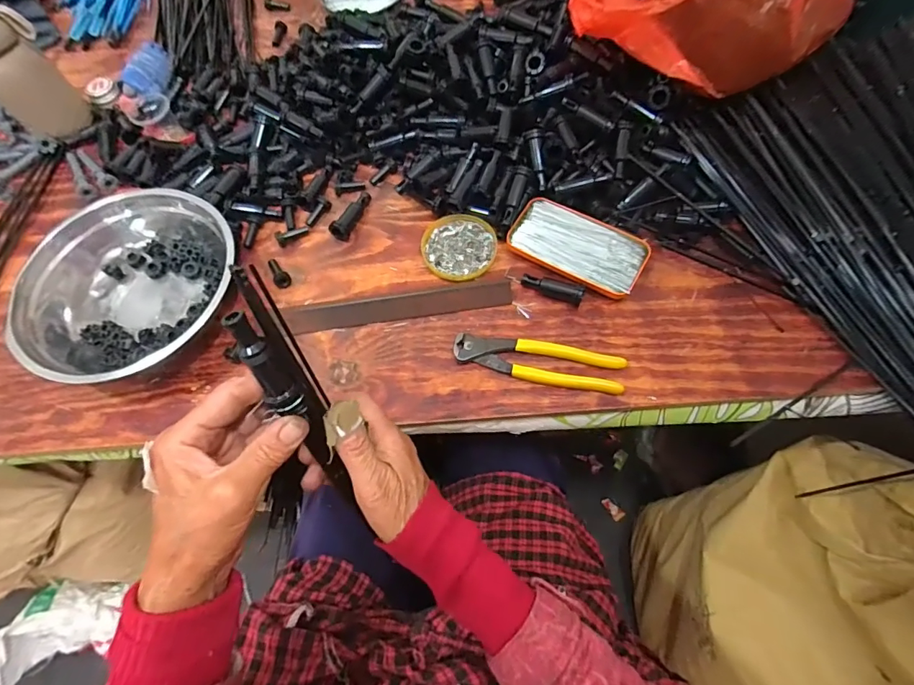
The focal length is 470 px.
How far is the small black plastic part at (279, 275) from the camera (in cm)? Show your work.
Opposite edges: (267, 260), (290, 285)
Real size parallel to the image plane: about 3.7 cm
Apparent size = sqrt((290 - 267)^2 + (285 - 260)^2) = 34 px
Depth = focal length * real size / apparent size = 470 * 3.7 / 34 = 51.1 cm
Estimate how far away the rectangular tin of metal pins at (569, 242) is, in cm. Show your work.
Opposite edges: (518, 216), (641, 273)
Real size parallel to the image plane: about 14.9 cm
Apparent size = sqrt((641 - 518)^2 + (273 - 216)^2) = 136 px
Depth = focal length * real size / apparent size = 470 * 14.9 / 136 = 51.5 cm
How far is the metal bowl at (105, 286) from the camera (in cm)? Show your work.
Opposite edges: (12, 289), (228, 289)
Real size parallel to the image plane: about 22.5 cm
Apparent size = 228 - 12 = 216 px
Depth = focal length * real size / apparent size = 470 * 22.5 / 216 = 49.0 cm
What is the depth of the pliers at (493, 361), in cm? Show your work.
Opposite edges: (453, 352), (621, 383)
Real size parallel to the image plane: about 17.0 cm
Apparent size = sqrt((621 - 453)^2 + (383 - 352)^2) = 171 px
Depth = focal length * real size / apparent size = 470 * 17.0 / 171 = 46.7 cm
